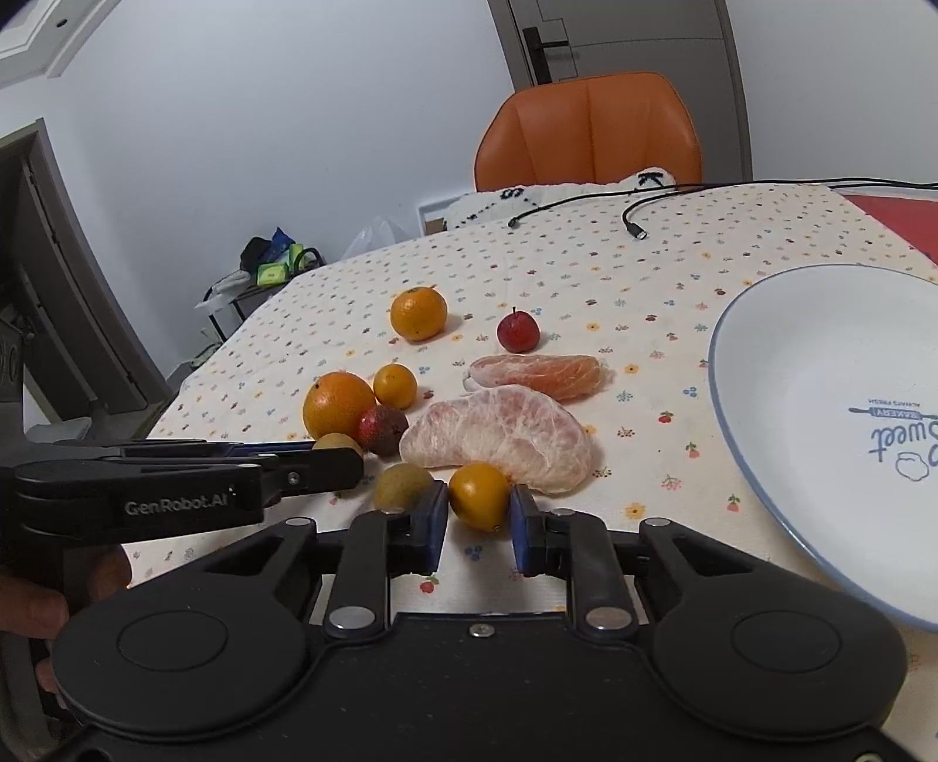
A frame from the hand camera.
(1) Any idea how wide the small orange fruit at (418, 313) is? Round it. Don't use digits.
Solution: four centimetres
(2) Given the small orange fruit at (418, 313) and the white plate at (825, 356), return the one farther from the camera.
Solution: the small orange fruit
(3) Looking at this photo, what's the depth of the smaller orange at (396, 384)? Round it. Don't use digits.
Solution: twenty-four centimetres
